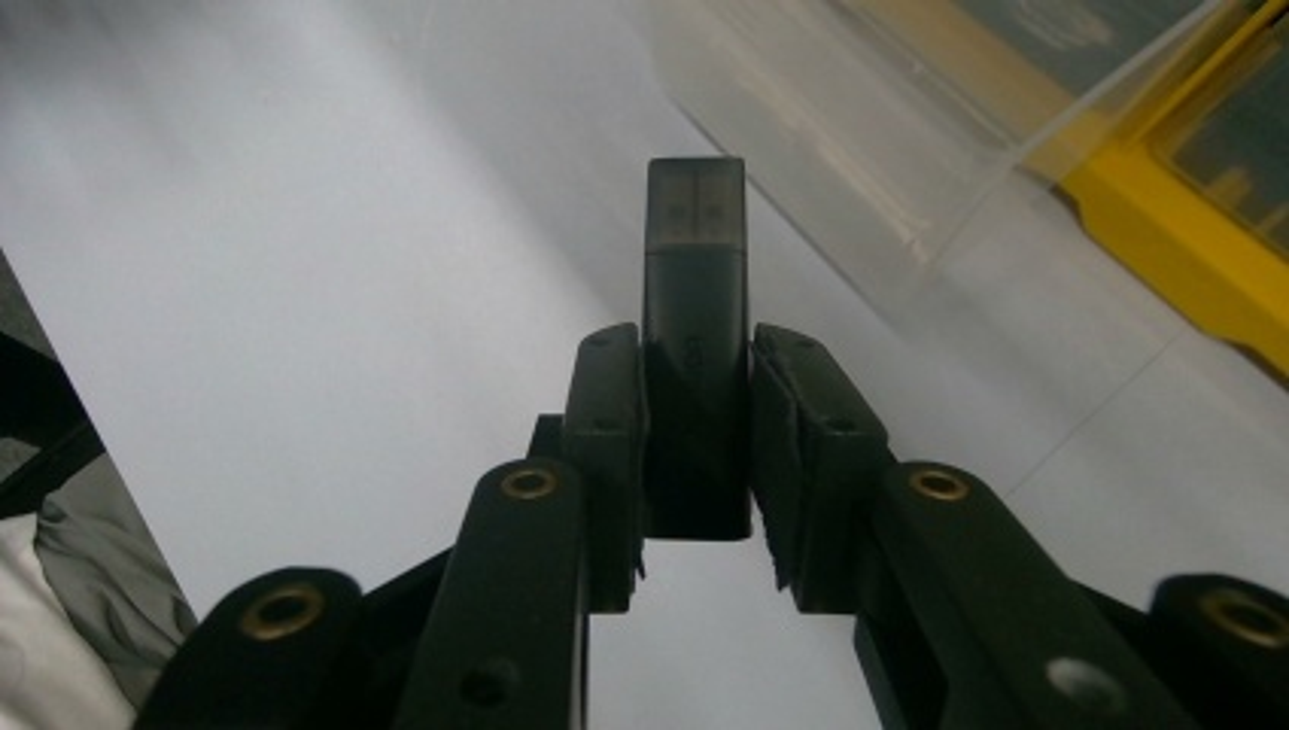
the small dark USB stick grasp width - 14 millimetres
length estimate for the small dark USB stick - 52 millimetres
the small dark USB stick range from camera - 89 millimetres
